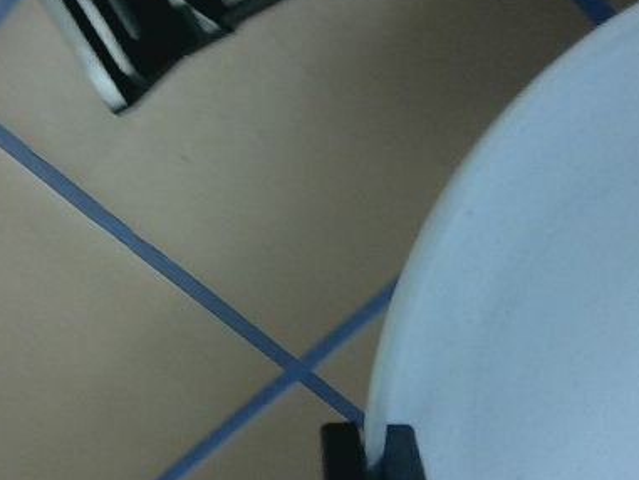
(1) is the camera less than 10 cm away from the surface at 562,81
True or false?
Solution: false
(2) If you measured from the camera, would the surface at 408,185 or the surface at 113,400 be closer?
Solution: the surface at 408,185
(3) Depth to the surface at 71,106, please.
Solution: 36.7 cm
(4) Camera-to-surface at 309,427 range?
Solution: 44.2 cm
(5) The surface at 306,324 — depth?
Solution: 41.0 cm
(6) Measure how far the surface at 527,250 and the surface at 309,427 are from each other.
Solution: 29.1 cm
(7) Distance of the surface at 527,250 from the lens?
Solution: 17.5 cm
(8) Please compute the straight-line distance between the surface at 113,400 and the surface at 306,324.
Solution: 12.4 cm
